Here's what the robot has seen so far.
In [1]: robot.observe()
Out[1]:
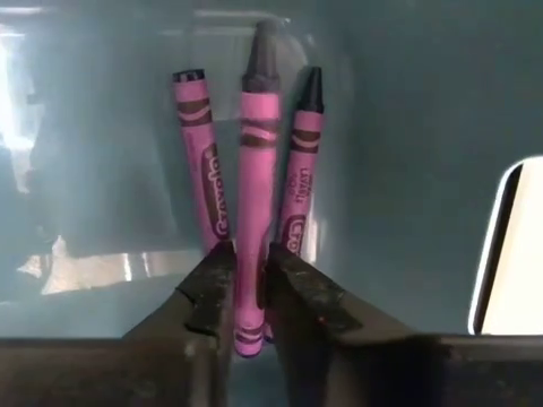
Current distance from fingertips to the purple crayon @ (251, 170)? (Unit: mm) 34 mm
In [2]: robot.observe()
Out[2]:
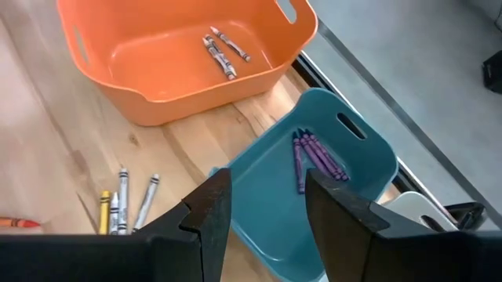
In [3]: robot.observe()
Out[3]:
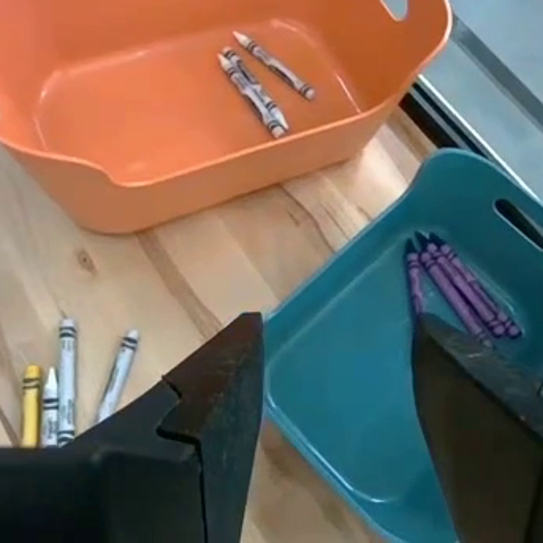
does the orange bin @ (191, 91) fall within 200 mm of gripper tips no
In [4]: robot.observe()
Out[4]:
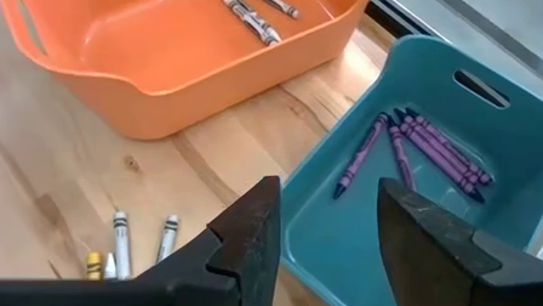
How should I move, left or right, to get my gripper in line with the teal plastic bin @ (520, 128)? right
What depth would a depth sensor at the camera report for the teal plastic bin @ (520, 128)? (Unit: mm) 295 mm
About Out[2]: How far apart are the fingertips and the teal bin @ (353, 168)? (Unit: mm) 281 mm
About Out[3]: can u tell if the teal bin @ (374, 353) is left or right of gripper right
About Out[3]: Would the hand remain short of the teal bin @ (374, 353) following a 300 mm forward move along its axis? no
